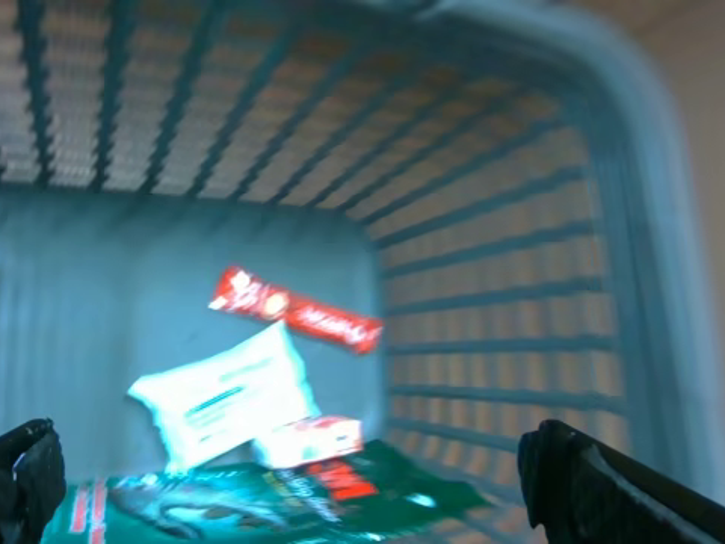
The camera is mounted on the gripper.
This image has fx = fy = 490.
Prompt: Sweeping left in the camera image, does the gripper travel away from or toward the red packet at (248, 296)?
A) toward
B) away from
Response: A

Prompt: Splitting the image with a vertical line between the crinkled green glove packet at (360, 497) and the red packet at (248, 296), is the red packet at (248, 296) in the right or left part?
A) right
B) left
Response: B

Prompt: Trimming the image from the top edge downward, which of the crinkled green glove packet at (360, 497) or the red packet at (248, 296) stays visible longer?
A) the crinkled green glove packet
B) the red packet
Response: A

